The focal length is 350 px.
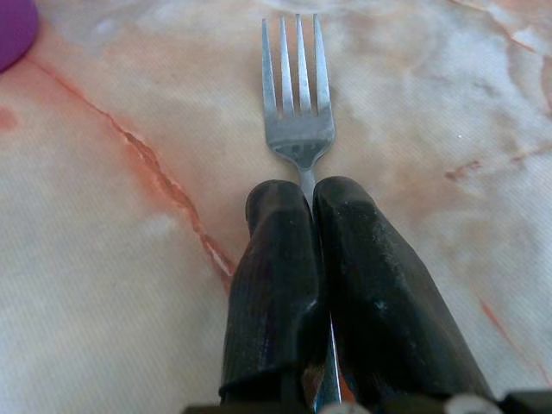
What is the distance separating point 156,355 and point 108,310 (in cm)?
1.9

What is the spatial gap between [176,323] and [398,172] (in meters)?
0.08

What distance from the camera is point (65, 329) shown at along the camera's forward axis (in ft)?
0.30

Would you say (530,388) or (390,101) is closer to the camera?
(530,388)

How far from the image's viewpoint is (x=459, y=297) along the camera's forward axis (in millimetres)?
91

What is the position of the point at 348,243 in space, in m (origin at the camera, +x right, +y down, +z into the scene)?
(0.016, 0.009, 0.076)

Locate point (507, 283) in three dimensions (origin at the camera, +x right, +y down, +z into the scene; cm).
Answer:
(6.2, 2.2, 9.2)

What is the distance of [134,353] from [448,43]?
0.494ft

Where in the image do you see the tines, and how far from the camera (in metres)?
(286, 90), 0.124 metres

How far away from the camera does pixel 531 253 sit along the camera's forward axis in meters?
0.10

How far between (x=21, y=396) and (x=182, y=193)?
6.5 centimetres

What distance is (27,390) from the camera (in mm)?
86

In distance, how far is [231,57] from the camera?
0.13m

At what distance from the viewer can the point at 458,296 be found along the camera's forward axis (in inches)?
3.58

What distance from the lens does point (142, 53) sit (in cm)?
13.9

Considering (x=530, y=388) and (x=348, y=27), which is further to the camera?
(x=348, y=27)

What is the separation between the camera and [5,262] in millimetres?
102
